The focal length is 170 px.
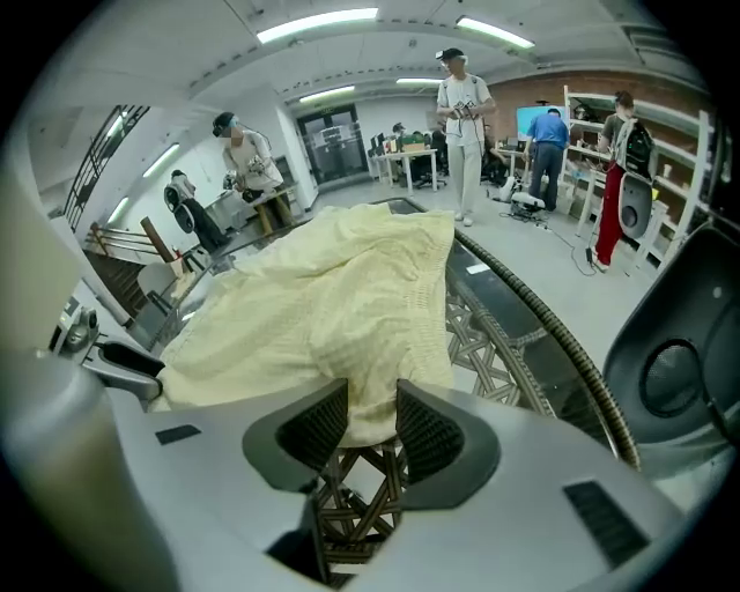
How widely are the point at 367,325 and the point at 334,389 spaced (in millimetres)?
52

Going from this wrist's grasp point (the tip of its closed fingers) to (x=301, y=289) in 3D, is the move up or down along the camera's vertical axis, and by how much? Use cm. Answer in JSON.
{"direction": "up", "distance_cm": 6.0}

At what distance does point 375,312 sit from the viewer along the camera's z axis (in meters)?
0.138

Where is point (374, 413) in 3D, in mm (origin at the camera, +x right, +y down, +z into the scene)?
(2, 79, 105)

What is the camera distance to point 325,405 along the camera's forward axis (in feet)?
0.264

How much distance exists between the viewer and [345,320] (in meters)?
0.135

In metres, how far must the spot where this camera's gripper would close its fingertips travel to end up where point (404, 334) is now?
0.045

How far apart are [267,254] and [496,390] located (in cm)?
35.1

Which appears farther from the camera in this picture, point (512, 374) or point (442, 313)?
point (442, 313)

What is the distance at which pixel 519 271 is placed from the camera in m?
1.071

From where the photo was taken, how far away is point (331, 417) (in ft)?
0.278

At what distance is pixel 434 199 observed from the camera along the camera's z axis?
2460 millimetres

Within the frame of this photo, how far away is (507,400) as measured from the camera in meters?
0.088

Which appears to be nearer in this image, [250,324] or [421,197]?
[250,324]

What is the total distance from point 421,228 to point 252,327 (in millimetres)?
226

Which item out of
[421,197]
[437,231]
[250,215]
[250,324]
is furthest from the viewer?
[250,215]

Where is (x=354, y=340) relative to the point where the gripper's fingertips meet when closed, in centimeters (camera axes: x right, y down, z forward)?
(-0.5, -2.1, 1.7)

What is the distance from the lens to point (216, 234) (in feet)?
7.647

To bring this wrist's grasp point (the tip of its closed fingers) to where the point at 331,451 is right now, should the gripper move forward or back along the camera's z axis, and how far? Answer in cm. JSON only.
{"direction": "back", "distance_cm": 2.6}

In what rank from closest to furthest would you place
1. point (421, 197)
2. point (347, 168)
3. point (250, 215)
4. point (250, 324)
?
point (250, 324) < point (421, 197) < point (250, 215) < point (347, 168)

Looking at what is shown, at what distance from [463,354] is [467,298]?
0.058 metres

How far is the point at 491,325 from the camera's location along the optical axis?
0.130 meters

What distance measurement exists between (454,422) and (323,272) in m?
0.191

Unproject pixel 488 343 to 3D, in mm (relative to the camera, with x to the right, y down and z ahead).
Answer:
(92, 38, 121)

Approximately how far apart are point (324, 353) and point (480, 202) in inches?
114.05

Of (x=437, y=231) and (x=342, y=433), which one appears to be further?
(x=437, y=231)

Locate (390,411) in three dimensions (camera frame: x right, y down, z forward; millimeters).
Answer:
(13, 78, 105)
